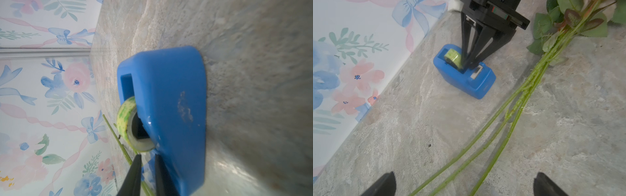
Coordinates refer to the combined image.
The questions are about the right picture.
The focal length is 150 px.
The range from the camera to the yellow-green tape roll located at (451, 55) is 0.26m.
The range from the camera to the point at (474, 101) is 0.28m.
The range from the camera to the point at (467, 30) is 0.23m.
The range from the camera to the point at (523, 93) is 0.23m.
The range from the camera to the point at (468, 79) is 0.25m.
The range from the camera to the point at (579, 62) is 0.23m.
